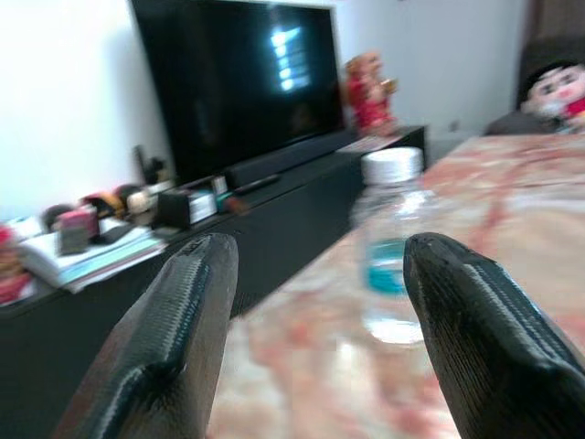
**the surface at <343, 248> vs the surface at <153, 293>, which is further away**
surface at <343, 248>

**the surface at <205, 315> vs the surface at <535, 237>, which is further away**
surface at <535, 237>

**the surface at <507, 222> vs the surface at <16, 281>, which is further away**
surface at <16, 281>

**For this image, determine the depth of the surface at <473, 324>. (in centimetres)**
6.6

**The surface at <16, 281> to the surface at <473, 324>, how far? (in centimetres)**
102.3

